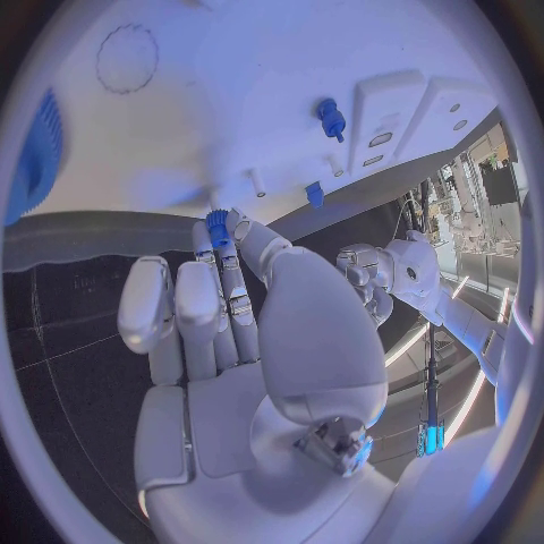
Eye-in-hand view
[INFO] true distance the point at 260,176 to the point at 268,186: 34mm
[INFO] the point at 333,155 depth from viewpoint: 123mm
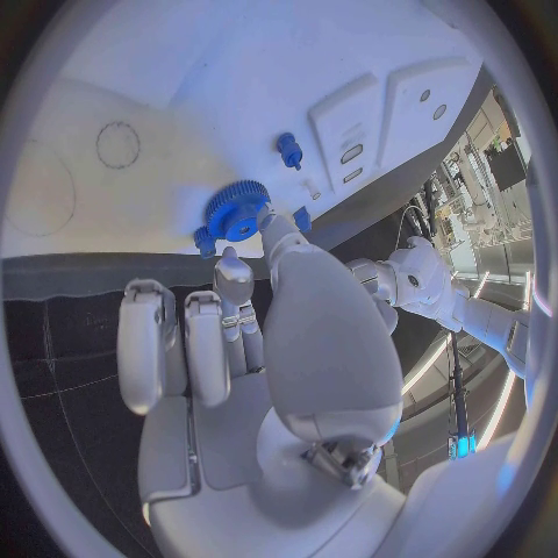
[INFO] true distance the small blue peg near 287,147 to the point at 190,128: 60mm
[INFO] the gear near 237,212 depth from viewpoint: 121mm
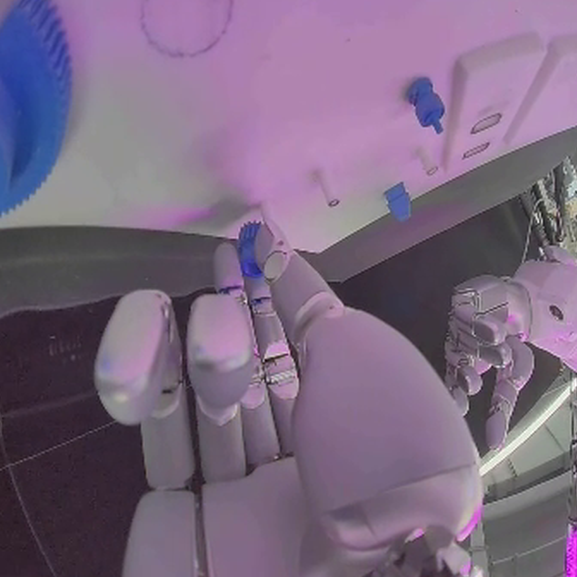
[INFO] true distance the point at 146,196 to the point at 188,200: 22mm
[INFO] the point at 146,196 depth from viewpoint: 99mm
